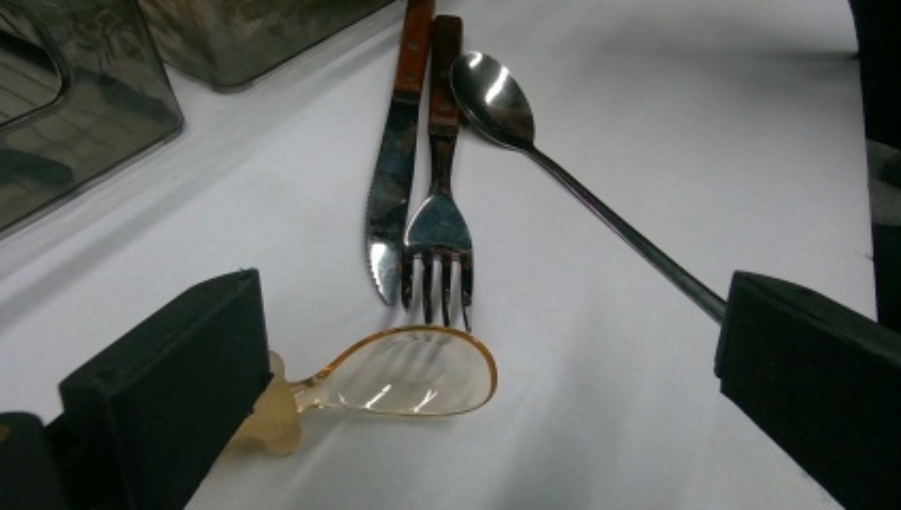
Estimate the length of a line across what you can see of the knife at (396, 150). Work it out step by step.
Actual span ≈ 1.4 cm
Opposite edges: (381, 149), (415, 153)
Span in the image = √((415 − 381)² + (153 − 149)²) = 34 px
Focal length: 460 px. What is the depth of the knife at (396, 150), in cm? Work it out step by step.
Depth = focal length × actual span ÷ span in the image = 460 × 1.4 ÷ 34 = 18.9 cm
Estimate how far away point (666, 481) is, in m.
0.122
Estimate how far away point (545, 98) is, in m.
0.230
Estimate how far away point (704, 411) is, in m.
0.135
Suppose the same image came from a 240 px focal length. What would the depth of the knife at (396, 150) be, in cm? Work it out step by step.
Depth = focal length × actual span ÷ span in the image = 240 × 1.4 ÷ 34 = 9.9 cm
